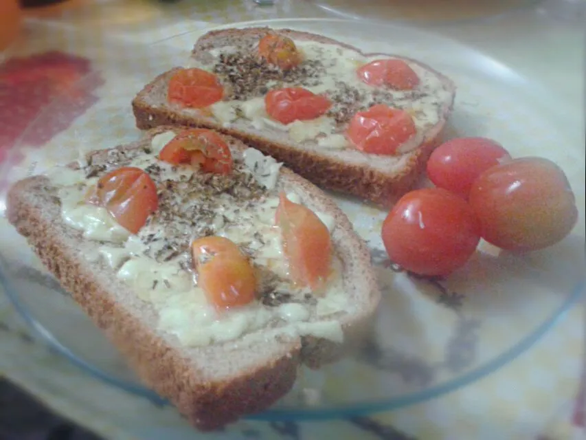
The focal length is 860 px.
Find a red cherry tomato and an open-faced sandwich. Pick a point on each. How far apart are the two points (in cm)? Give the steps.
Red cherry tomato: at (524, 204), depth ≈ 26.0 cm
Open-faced sandwich: at (203, 265), depth ≈ 24.7 cm
Gap across the image ≈ 9.7 cm
Depth gap = 26.0 − 24.7 = 1.3 cm
Distance = √(gap across the image² + depth gap²) = √(9.7² + 1.3²) = 9.8 cm
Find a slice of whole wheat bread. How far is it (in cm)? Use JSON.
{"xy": [163, 355], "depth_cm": 23.7}
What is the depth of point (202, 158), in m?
0.295
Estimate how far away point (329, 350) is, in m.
0.242
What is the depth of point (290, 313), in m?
0.243
